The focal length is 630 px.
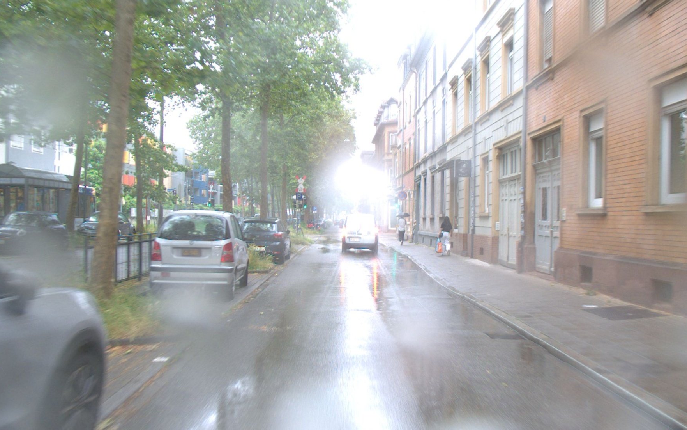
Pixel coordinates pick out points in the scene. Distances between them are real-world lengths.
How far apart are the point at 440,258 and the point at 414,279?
44.8 feet

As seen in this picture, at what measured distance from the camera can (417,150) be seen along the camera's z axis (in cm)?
4034

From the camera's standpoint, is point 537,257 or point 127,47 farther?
point 537,257

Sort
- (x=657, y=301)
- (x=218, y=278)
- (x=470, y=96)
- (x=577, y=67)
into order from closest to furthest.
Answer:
1. (x=657, y=301)
2. (x=218, y=278)
3. (x=577, y=67)
4. (x=470, y=96)

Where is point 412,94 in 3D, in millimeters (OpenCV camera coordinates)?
(4834, -8063, 44155)

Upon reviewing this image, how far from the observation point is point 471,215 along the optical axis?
24.8 metres

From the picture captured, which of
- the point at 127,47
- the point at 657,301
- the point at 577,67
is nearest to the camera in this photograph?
the point at 127,47

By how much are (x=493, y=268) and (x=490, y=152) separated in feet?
13.8

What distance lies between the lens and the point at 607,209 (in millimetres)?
11631

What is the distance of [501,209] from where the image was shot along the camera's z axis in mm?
20234

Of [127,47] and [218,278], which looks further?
[218,278]

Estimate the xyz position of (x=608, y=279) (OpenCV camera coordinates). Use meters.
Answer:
(4.91, 1.14, 11.55)

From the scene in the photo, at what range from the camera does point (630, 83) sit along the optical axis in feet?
35.9

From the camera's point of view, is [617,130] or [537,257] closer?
[617,130]

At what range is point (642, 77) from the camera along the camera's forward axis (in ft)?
34.6

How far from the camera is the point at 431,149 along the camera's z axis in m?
34.8

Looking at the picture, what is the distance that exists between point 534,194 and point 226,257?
8.88 meters

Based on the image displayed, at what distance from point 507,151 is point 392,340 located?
13.0 m

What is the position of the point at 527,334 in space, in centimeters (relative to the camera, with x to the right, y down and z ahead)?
(251, 156, 854)

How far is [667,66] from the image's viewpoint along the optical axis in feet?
31.7

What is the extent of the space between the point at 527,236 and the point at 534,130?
8.76ft

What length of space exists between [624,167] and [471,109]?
14.0 metres

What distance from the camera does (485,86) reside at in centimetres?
2210
